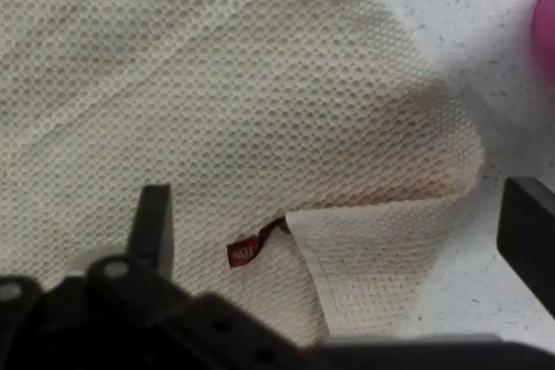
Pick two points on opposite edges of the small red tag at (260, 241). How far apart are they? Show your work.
True size ≈ 3.5 cm
Edge pixels: (228, 260), (288, 226)
Size in pixels = √((288 - 228)² + (260 - 226)²) = 69 px
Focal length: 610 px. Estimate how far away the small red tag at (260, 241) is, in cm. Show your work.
Depth = focal length · true size / size in pixels = 610 · 3.5 / 69 = 30.9 cm
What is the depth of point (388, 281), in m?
0.296
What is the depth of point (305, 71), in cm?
27.3
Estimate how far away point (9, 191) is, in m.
0.313
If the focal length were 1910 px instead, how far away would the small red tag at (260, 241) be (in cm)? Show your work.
Depth = focal length · true size / size in pixels = 1910 · 3.5 / 69 = 96.9 cm
